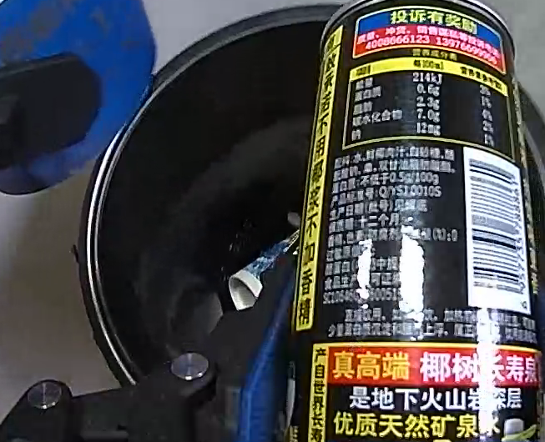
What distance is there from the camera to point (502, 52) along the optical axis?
105mm

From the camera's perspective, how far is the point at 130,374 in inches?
9.17

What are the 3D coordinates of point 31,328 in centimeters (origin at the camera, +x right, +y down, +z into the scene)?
(-20.3, 9.3, 38.8)

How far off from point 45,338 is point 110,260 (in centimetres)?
19.2

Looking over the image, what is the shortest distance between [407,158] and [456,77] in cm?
2.2

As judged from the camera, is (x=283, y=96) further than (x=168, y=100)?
Yes

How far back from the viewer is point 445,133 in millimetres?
92

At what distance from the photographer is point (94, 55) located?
10.3 centimetres

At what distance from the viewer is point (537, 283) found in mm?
91

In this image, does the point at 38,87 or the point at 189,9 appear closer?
the point at 38,87

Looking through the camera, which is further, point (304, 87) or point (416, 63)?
point (304, 87)

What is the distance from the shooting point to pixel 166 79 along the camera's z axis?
28.2 centimetres

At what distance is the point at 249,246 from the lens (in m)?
0.43

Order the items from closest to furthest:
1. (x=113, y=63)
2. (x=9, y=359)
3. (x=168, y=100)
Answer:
(x=113, y=63), (x=168, y=100), (x=9, y=359)

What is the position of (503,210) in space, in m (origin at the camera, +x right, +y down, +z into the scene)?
(0.043, -0.001, 0.090)

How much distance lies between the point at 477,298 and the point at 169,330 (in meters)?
0.26

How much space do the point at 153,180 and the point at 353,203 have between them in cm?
23.2

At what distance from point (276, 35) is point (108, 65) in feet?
0.62

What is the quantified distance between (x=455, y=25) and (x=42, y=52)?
88 mm

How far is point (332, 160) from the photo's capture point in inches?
3.96

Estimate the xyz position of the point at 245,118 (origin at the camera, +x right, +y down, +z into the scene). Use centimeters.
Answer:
(-1.8, -6.5, 33.2)

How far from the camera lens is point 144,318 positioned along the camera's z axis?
28.7cm

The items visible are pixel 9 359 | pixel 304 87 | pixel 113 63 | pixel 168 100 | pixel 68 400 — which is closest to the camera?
pixel 68 400
